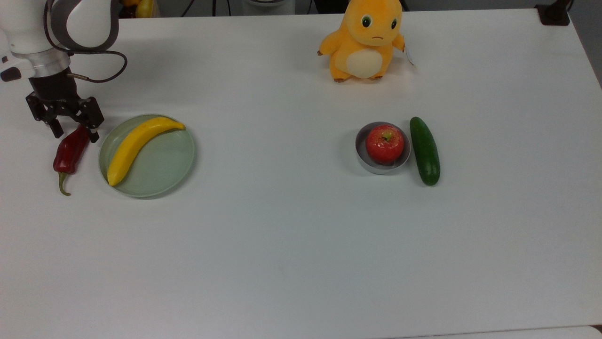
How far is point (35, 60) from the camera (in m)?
0.743
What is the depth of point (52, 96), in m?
0.800
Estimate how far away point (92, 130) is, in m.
0.881
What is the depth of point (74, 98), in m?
0.830
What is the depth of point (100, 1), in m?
0.672
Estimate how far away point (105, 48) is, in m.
0.726
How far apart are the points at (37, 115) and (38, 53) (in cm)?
18.5
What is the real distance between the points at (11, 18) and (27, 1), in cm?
3.9
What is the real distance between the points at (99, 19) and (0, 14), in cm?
16.4
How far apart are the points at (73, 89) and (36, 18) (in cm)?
15.1
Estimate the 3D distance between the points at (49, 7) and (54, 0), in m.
0.029
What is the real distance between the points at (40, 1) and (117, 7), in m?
0.133
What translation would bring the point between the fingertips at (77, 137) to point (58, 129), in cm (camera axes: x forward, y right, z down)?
-0.6, -3.9, -1.6
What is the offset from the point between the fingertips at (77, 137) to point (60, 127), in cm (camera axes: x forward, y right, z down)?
0.2, -3.8, -2.1
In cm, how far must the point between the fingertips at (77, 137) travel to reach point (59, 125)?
4.5
